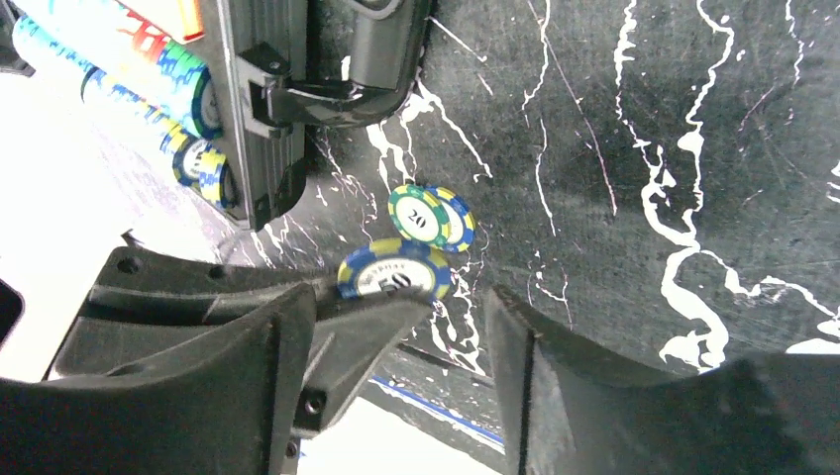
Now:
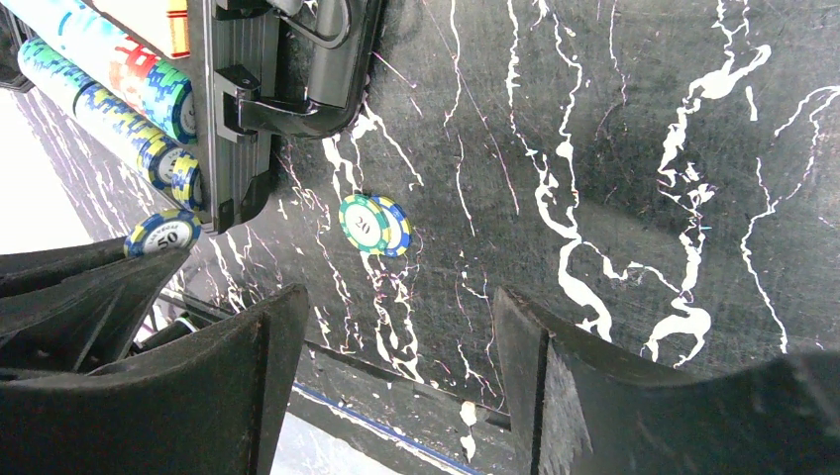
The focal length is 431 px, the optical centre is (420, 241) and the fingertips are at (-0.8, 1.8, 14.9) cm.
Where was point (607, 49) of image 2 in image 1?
[781, 6]
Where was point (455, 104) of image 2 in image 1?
[538, 82]
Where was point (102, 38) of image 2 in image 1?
[100, 16]
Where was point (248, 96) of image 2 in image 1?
[278, 84]
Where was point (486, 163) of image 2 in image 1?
[577, 155]
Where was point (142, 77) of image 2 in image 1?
[151, 65]
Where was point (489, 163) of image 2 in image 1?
[581, 155]
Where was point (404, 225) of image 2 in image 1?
[467, 220]
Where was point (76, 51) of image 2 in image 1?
[72, 34]
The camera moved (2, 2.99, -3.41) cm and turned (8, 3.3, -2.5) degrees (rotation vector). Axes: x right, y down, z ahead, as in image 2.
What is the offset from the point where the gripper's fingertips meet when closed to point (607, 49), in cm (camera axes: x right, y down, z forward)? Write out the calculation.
In image 1: (781, 6)
Lens distortion: small
Without the rotation = (781, 6) rotated by (-8, -3.3, 2.5) degrees = (729, 101)
Parallax in x = 729 - 607 = 122 px
Pixels from centre = 729 - 420 = 309 px
Depth = (focal length * move right - pixels from centre * move ahead) / parallax = (431 * 2 - 309 * (-3.41)) / 122 = (862 - (-1053.69)) / 122 = 1915.69 / 122 = 15.7 cm
Right of the camera = (x - centre x) * depth / focal length = (607 - 420) * 15.7 / 431 = 6.8 cm
Down from the camera = (y - centre y) * depth / focal length = (49 - 241) * 15.7 / 431 = -7.0 cm
Offset = (right, down, depth) - fingertips = (6.8, -7.0, 15.7) - (-0.8, 1.8, 14.9) = (7.6, -8.8, 0.8) cm
Between the fingers? no
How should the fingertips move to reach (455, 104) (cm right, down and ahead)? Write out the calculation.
In image 1: (538, 82)
Lens distortion: small
Without the rotation = (538, 82) rotated by (-8, -3.3, 2.5) degrees = (513, 154)
Parallax in x = 513 - 455 = 58 px
Pixels from centre = 513 - 420 = 93 px
Depth = (focal length * move right - pixels from centre * move ahead) / parallax = (431 * 2 - 93 * (-3.41)) / 58 = (862 - (-317.13)) / 58 = 1179.13 / 58 = 20.3 cm
Right of the camera = (x - centre x) * depth / focal length = (455 - 420) * 20.3 / 431 = 1.6 cm
Down from the camera = (y - centre y) * depth / focal length = (104 - 241) * 20.3 / 431 = -6.5 cm
Offset = (right, down, depth) - fingertips = (1.6, -6.5, 20.3) - (-0.8, 1.8, 14.9) = (2.4, -8.3, 5.4) cm
Between the fingers? no
